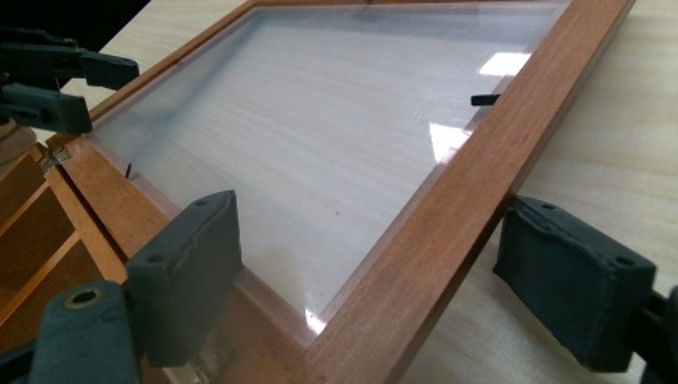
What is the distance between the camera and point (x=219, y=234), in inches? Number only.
3.3
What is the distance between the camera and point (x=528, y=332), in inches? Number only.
4.0
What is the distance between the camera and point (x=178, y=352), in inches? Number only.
2.7
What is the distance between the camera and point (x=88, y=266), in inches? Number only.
5.0
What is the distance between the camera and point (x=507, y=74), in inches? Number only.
5.8
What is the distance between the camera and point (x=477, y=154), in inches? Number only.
3.5
